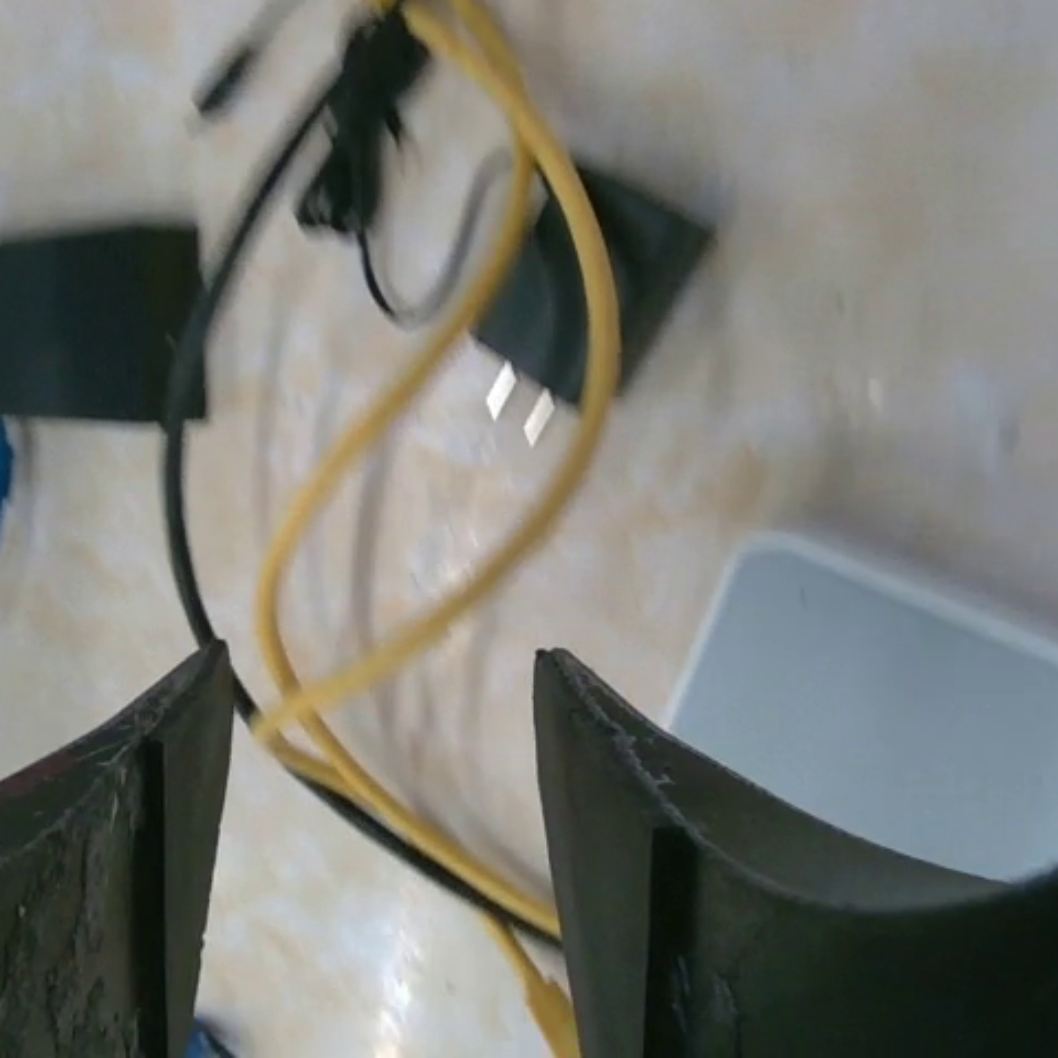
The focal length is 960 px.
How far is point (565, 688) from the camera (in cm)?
12.1
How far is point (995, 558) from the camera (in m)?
0.200
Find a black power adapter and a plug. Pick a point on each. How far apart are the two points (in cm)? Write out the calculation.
Black power adapter: pixel (54, 309), depth: about 32.5 cm
Plug: pixel (534, 325), depth: about 23.0 cm
Offset across the image: about 15.4 cm
Depth offset = 32.5 - 23.0 = 9.5 cm
Straight-line distance = sqrt(offset across the image^2 + depth offset^2) = sqrt(15.4^2 + 9.5^2) = 18.1 cm
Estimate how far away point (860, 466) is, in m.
0.212
